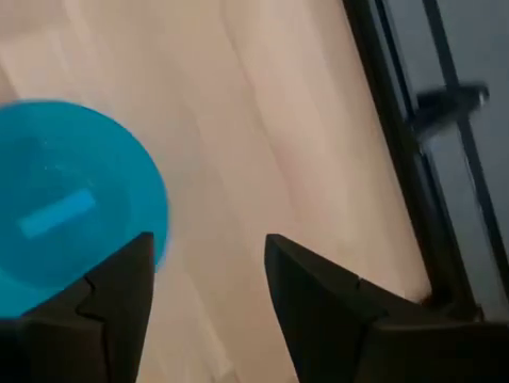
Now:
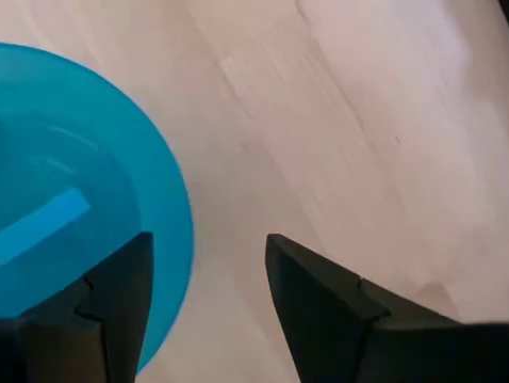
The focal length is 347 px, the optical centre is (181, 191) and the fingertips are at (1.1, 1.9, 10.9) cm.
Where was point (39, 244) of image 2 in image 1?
[57, 226]
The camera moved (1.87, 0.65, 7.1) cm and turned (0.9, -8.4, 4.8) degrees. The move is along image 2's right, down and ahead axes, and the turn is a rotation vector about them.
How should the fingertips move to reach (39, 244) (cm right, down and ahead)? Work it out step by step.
Same point in image 1: (57, 226)
Lens distortion: small
Corrected for the turn = (57, 226) rotated by (-0.9, 8.4, -4.8) degrees = (115, 238)
Parallax in x = 115 - 39 = 76 px
Pixels from centre = 115 - 181 = -66 px
Depth = (focal length · move right - pixels from centre · move ahead) / parallax = (347 · 1.87 - (-66) · 7.1) / 76 = (648.89 - (-468.6)) / 76 = 1117.49 / 76 = 14.7 cm
Right of the camera = (x - centre x) · depth / focal length = (39 - 181) · 14.7 / 347 = -6.0 cm
Down from the camera = (y - centre y) · depth / focal length = (244 - 191) · 14.7 / 347 = 2.2 cm
From the fingertips = (right, down, depth) - fingertips = (-6.0, 2.2, 14.7) - (1.1, 1.9, 10.9) = (-7.1, 0.3, 3.8) cm
Between the fingers? no
